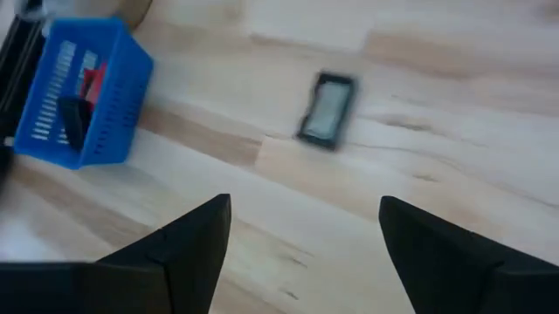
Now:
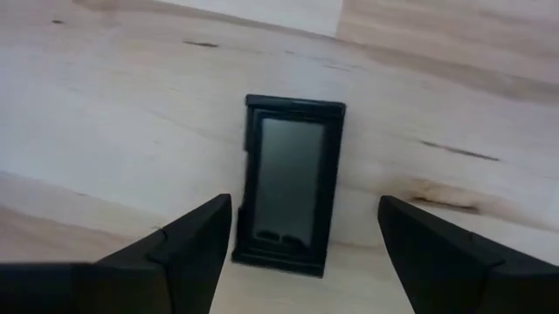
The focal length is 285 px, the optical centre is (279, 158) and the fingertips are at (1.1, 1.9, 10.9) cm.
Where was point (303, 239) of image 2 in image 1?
[325, 133]
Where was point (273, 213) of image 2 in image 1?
[318, 120]
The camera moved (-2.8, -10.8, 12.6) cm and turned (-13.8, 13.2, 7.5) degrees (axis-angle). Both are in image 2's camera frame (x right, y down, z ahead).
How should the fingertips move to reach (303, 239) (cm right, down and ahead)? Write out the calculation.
In image 1: (325, 133)
Lens distortion: small
Without the rotation = (325, 133) rotated by (13.8, -13.2, -7.5) degrees = (251, 60)
Shift in y = 60 - 239 = -179 px
Pixels from centre = 60 - 158 = -98 px
Depth = (focal length * move down - pixels from centre * move ahead) / shift = (285 * (-10.8) - (-98) * 12.6) / (-179) = (-3078 - (-1234.8)) / (-179) = -1843.2 / (-179) = 10.3 cm
Right of the camera = (x - centre x) * depth / focal length = (303 - 279) * 10.3 / 285 = 0.9 cm
Down from the camera = (y - centre y) * depth / focal length = (239 - 158) * 10.3 / 285 = 2.9 cm
Offset = (right, down, depth) - fingertips = (0.9, 2.9, 10.3) - (1.1, 1.9, 10.9) = (-0.2, 1.0, -0.6) cm
Between the fingers? yes
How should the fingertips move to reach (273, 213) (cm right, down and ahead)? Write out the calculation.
In image 1: (318, 120)
Lens distortion: small
Without the rotation = (318, 120) rotated by (13.8, -13.2, -7.5) degrees = (242, 46)
Shift in y = 46 - 213 = -167 px
Pixels from centre = 46 - 158 = -112 px
Depth = (focal length * move down - pixels from centre * move ahead) / shift = (285 * (-10.8) - (-112) * 12.6) / (-167) = (-3078 - (-1411.2)) / (-167) = -1666.8 / (-167) = 10.0 cm
Right of the camera = (x - centre x) * depth / focal length = (273 - 279) * 10.0 / 285 = -0.2 cm
Down from the camera = (y - centre y) * depth / focal length = (213 - 158) * 10.0 / 285 = 1.9 cm
Offset = (right, down, depth) - fingertips = (-0.2, 1.9, 10.0) - (1.1, 1.9, 10.9) = (-1.3, 0.0, -0.9) cm
Between the fingers? yes
